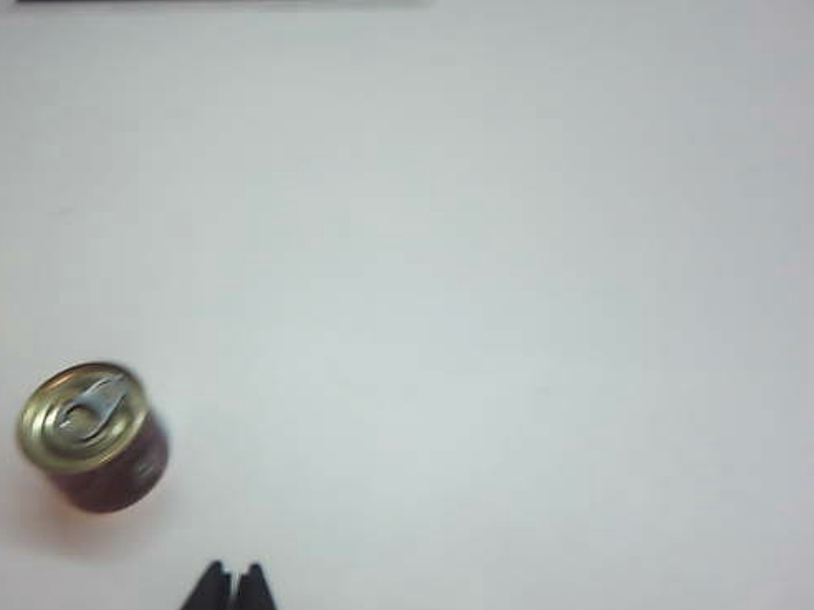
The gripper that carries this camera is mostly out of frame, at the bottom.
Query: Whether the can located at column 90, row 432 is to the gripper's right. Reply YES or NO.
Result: NO
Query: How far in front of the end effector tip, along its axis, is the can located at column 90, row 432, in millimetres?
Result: I'd say 169 millimetres.
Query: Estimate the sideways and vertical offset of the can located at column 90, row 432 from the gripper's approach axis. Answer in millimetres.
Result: Move the gripper 83 millimetres left and 123 millimetres down.
